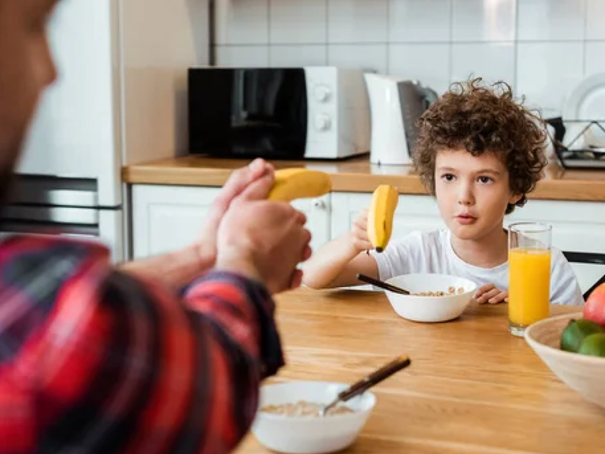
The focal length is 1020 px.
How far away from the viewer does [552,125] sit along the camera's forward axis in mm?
3004

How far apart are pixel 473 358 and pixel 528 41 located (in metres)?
2.08

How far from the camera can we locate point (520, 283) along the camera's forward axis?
60.7 inches

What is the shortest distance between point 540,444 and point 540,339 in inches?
8.3

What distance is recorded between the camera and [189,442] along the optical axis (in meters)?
0.58

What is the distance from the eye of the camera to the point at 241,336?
696 mm

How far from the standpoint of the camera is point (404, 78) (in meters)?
3.33

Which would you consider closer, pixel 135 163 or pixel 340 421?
pixel 340 421

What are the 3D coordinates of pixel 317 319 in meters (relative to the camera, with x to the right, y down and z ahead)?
(0.02, 0.15, 1.64)

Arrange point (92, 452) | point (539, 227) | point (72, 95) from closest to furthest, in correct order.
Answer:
point (92, 452) → point (539, 227) → point (72, 95)

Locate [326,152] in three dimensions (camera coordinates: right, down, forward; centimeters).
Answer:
(7, -23, 315)

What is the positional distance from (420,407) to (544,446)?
0.58 ft

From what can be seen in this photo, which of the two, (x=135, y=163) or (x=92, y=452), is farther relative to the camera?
(x=135, y=163)

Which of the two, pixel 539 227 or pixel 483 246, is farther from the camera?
pixel 483 246

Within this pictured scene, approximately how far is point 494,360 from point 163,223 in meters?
1.80

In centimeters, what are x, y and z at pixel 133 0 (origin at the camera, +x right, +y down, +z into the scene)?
(-51, -69, 310)

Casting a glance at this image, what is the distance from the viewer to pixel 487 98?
2.08m

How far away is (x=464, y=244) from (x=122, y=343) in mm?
1622

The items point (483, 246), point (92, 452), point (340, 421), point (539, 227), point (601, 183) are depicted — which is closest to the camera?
point (92, 452)

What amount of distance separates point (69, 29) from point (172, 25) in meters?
0.44

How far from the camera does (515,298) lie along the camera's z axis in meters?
1.54

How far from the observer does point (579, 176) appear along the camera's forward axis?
2726 millimetres

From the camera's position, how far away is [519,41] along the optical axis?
10.8ft
